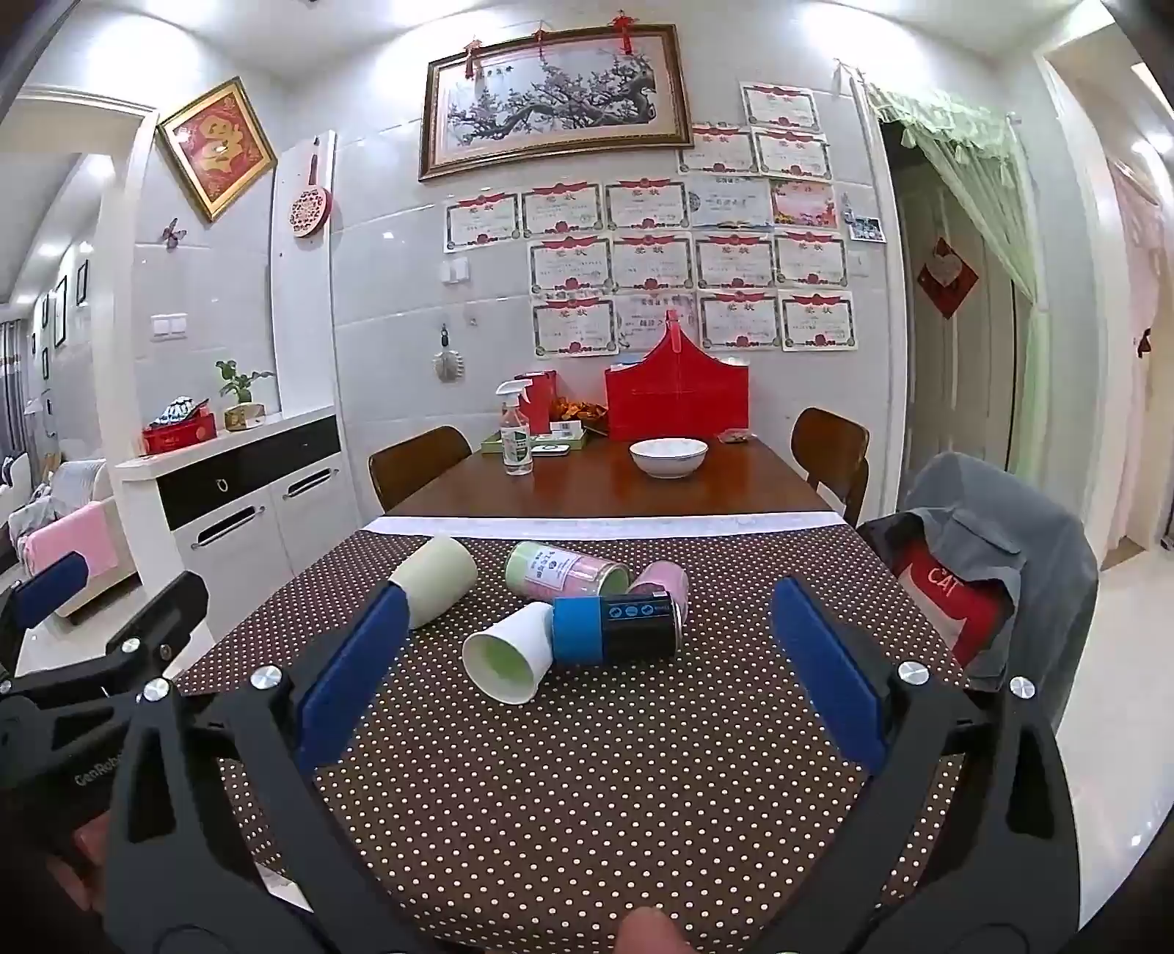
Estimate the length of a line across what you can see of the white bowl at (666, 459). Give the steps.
True span ≈ 14.9 cm
Edges: (633, 458), (704, 458)
Span in the image = 704 - 633 = 71 px
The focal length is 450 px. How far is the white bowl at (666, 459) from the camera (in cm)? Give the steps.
Depth = focal length × true span / span in the image = 450 × 14.9 / 71 = 94.4 cm
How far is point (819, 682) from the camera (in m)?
0.081
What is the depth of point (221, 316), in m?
1.279
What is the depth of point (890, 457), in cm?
142.7
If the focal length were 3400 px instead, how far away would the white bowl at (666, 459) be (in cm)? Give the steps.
Depth = focal length × true span / span in the image = 3400 × 14.9 / 71 = 713.5 cm
